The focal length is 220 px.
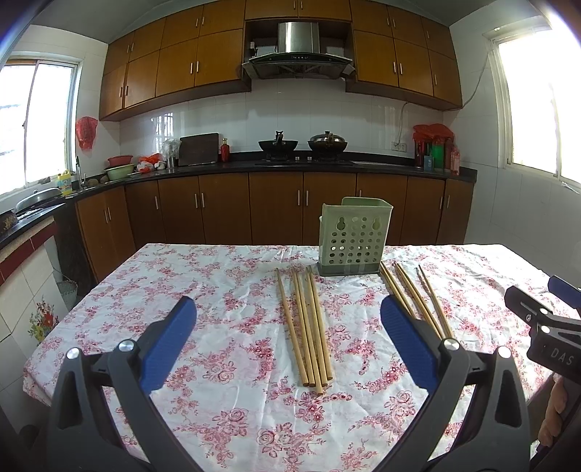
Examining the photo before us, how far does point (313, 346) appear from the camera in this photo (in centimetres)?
26.3

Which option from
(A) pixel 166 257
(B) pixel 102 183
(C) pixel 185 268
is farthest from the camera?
(B) pixel 102 183

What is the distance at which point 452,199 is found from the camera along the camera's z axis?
149.8 centimetres

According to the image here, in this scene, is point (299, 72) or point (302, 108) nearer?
point (299, 72)

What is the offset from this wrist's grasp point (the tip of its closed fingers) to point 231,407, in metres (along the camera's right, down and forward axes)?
(-0.060, 0.142, 0.046)

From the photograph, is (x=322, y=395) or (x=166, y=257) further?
(x=166, y=257)

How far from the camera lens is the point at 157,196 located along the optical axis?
1544 millimetres

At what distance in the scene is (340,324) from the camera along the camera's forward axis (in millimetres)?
302

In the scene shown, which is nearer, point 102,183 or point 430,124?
point 102,183

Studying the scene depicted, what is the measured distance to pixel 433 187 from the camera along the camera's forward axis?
4.844 feet

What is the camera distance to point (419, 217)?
5.159ft

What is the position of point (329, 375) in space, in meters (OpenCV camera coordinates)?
(0.046, 0.157, 0.216)

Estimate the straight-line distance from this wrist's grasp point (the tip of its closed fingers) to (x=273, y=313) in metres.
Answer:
0.21

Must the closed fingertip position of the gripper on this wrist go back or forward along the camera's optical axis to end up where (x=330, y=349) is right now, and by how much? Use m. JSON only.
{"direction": "forward", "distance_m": 0.129}

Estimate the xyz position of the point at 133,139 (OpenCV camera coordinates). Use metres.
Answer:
(-1.772, -1.102, 1.902)

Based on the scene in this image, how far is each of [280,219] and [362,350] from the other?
1.39m

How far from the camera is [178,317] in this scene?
0.09m

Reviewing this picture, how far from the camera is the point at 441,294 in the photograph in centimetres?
34.4

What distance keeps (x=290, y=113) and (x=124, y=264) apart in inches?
74.41

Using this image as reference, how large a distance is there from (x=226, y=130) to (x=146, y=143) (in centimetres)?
97.7

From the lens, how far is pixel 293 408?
0.588 feet

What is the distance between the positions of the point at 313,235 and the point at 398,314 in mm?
1558

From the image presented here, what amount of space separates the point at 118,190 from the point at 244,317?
6.047ft

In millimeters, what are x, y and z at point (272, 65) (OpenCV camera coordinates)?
(-135, -1349, 1378)

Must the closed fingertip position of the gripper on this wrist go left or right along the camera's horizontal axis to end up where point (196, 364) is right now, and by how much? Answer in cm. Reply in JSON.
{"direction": "left", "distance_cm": 11.4}

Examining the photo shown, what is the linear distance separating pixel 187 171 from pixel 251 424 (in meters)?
1.71

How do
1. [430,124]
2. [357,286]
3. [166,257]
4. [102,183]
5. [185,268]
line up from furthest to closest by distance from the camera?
[430,124] > [102,183] > [166,257] > [185,268] > [357,286]
